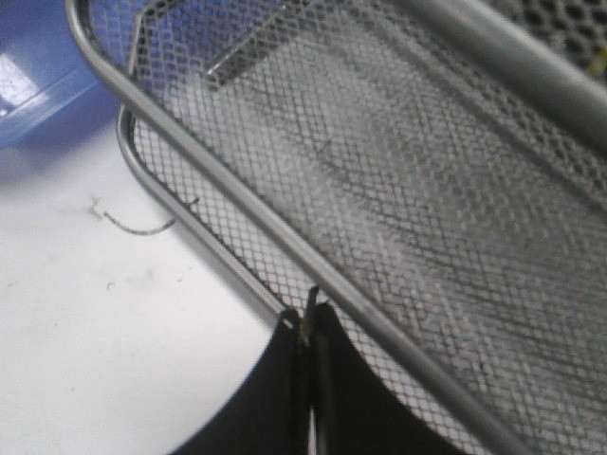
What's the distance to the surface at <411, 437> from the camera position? 2.5in
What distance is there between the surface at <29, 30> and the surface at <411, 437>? 10.1in
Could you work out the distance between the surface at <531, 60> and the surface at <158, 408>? 6.9in
